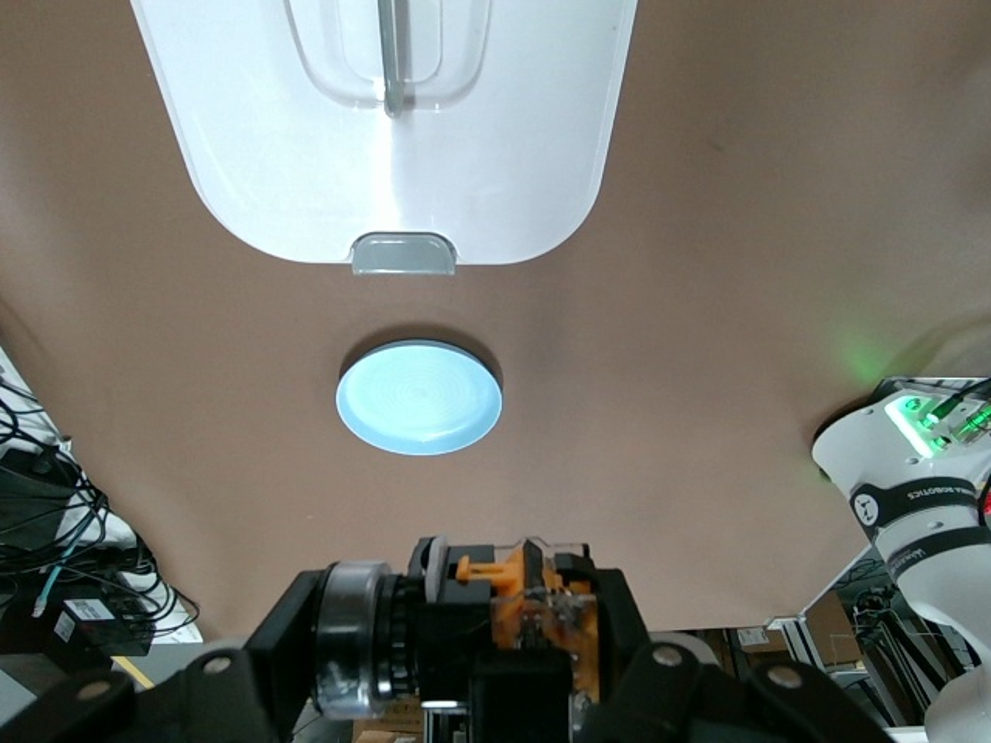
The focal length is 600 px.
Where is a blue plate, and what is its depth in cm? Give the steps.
Pixel: (421, 398)
Edge pixels: (336, 397), (500, 397)
Size in the image = 500 - 336 = 164 px
True size ~ 18.6 cm
Depth = focal length * true size / size in the image = 600 * 18.6 / 164 = 68.0 cm
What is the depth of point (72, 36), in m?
0.42
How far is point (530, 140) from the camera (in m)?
0.34
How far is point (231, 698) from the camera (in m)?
0.10
